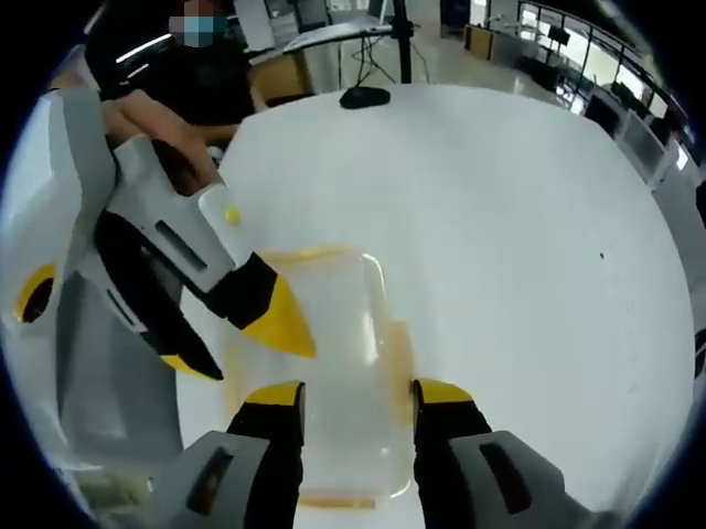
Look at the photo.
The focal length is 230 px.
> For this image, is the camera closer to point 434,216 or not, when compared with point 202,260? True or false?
false
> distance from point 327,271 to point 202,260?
about 166 millimeters
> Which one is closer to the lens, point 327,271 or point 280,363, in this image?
point 280,363
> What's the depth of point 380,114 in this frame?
about 354 millimeters
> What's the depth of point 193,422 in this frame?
about 177 millimeters
